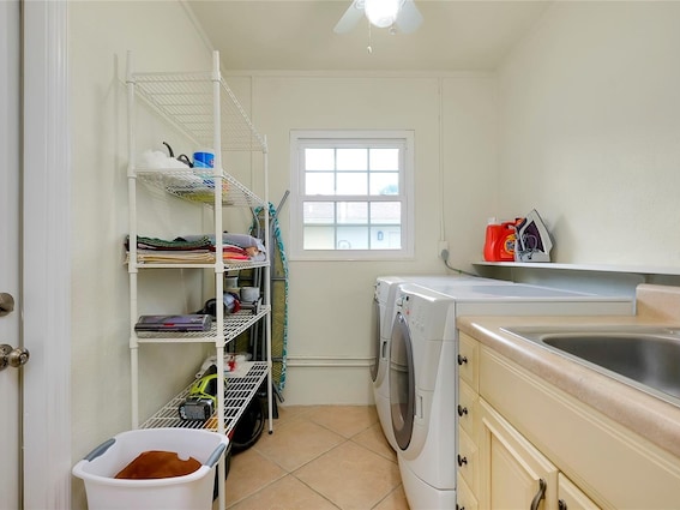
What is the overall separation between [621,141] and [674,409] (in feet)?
4.62

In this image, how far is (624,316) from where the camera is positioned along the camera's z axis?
1131 millimetres

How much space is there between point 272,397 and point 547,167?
7.70 feet

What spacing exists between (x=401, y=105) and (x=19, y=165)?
7.45 feet

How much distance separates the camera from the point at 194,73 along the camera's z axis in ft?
4.09

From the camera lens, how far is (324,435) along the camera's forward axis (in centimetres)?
196

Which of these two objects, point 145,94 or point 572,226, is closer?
point 145,94

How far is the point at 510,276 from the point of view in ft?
7.32

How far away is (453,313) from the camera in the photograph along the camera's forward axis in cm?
112

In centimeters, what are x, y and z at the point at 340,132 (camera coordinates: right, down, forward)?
(0, -96, 241)

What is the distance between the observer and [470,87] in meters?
2.42

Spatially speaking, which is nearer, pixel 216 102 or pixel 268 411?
pixel 216 102

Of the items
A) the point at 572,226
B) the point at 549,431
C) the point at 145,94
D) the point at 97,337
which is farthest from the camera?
the point at 572,226

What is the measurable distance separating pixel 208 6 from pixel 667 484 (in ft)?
8.27

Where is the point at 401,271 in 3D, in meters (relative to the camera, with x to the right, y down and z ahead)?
(0.48, 0.13, 2.41)

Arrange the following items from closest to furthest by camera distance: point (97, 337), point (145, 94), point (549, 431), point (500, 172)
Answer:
point (549, 431) < point (97, 337) < point (145, 94) < point (500, 172)

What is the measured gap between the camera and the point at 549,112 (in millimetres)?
1841

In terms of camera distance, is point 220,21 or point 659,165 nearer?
point 659,165

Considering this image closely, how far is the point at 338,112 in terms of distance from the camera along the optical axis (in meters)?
2.41

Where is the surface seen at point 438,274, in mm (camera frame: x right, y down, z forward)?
(778, 152, 2435)

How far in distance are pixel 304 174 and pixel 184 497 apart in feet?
6.79

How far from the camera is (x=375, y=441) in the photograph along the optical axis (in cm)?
190

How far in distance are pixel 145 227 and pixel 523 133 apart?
235 cm
